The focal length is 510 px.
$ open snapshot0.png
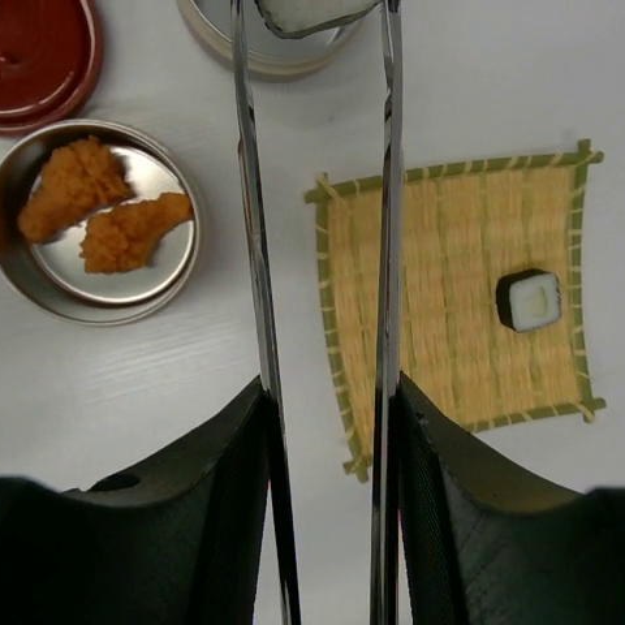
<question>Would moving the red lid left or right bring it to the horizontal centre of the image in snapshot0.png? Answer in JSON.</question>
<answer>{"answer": "right"}</answer>
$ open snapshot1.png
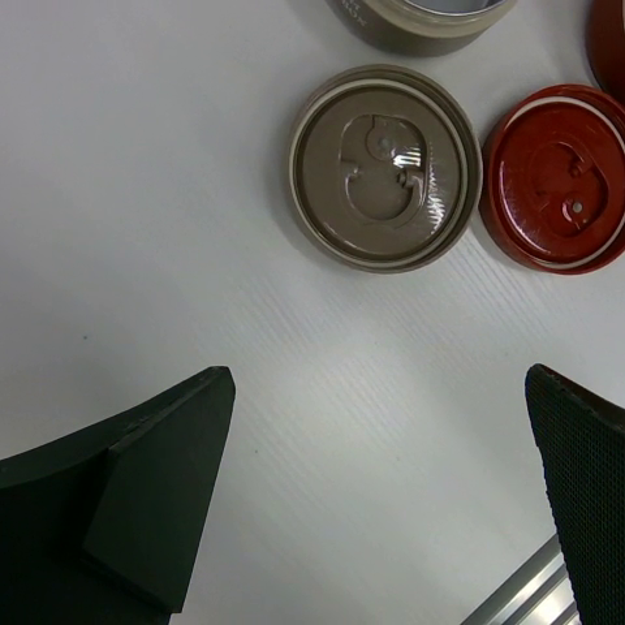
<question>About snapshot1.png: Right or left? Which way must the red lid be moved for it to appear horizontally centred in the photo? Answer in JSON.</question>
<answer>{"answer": "left"}</answer>
